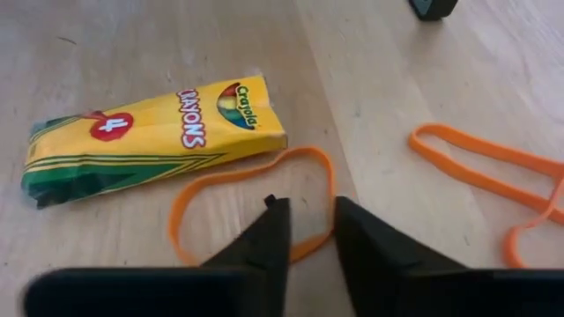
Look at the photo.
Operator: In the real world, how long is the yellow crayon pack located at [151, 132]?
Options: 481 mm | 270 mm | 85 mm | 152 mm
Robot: 85 mm
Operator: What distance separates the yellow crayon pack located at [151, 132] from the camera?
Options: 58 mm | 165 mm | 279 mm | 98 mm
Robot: 98 mm
